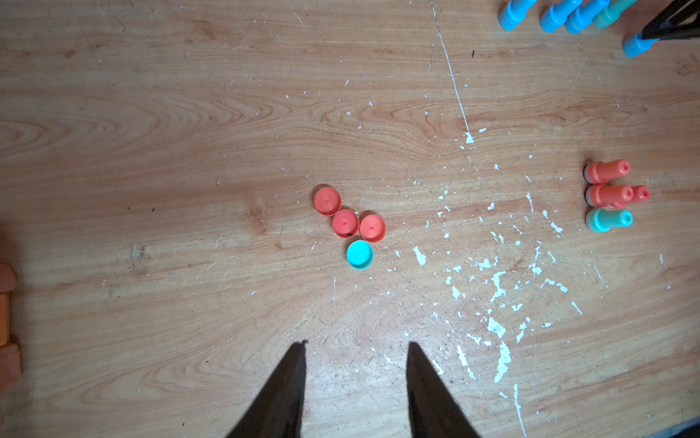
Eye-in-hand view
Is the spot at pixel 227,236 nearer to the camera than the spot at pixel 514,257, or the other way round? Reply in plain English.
Going with the spot at pixel 227,236.

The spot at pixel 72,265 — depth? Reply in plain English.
The camera is 21.0 cm from the spot at pixel 72,265.

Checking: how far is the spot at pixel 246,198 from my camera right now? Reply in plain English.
23.8 cm, roughly.

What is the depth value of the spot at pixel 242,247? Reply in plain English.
The depth is 23.4 cm.

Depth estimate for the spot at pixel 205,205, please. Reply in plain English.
Its depth is about 23.1 cm.

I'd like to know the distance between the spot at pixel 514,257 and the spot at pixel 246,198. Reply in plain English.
Approximately 29.2 cm.

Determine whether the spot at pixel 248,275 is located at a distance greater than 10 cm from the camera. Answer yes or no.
Yes.

